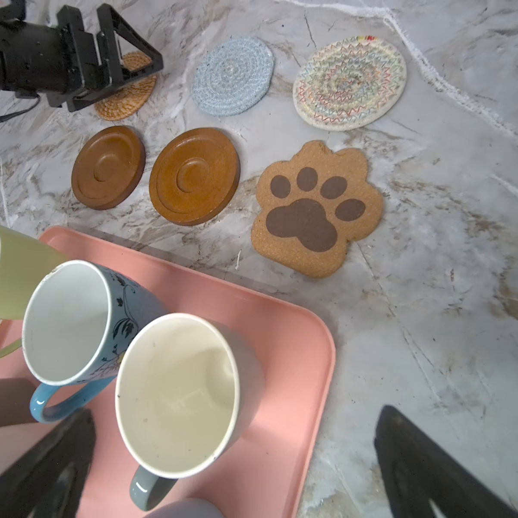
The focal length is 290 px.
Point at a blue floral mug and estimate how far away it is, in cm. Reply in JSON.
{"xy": [90, 308], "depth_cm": 26.2}
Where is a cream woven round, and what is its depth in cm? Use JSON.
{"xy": [349, 85], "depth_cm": 29.6}
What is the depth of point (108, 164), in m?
0.379
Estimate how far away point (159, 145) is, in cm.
36.6
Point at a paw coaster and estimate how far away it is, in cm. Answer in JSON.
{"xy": [320, 202], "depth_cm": 26.9}
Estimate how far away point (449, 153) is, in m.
0.247
